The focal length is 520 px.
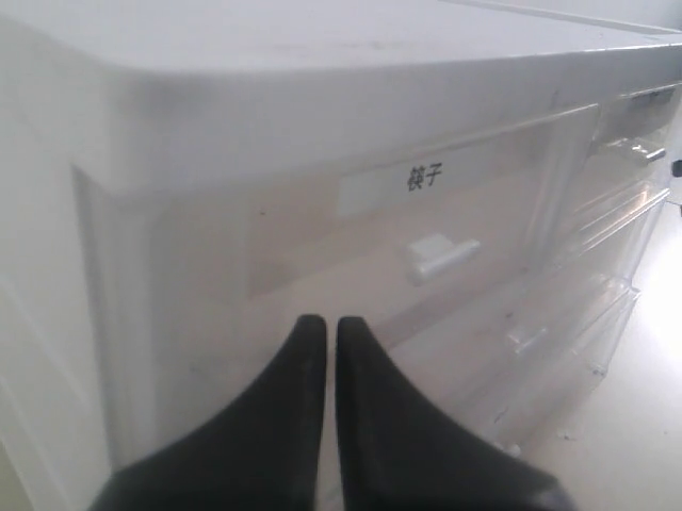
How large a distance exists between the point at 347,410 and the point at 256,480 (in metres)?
0.031

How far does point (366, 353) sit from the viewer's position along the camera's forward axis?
0.314ft

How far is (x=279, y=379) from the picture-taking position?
85 millimetres

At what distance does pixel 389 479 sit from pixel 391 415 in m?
0.019

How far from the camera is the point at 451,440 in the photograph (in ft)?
0.222

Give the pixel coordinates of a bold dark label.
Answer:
[424, 177]

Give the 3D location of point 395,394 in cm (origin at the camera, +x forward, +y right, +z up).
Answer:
(8.2, 0.9, -2.5)

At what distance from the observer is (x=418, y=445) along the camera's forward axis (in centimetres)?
6.5

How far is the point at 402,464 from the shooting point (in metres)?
0.059

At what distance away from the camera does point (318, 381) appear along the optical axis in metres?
0.090

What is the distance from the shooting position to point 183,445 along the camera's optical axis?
0.063 metres

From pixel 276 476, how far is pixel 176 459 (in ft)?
0.041

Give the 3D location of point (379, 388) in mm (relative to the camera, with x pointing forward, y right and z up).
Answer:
(83, 6, -25)

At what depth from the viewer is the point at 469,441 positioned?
0.066m
